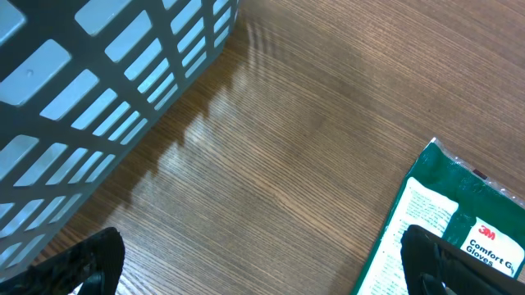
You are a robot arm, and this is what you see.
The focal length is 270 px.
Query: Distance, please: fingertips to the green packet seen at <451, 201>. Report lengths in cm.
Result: 25 cm.
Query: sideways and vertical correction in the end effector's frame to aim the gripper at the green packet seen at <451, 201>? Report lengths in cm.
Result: 18 cm to the right, 9 cm down.
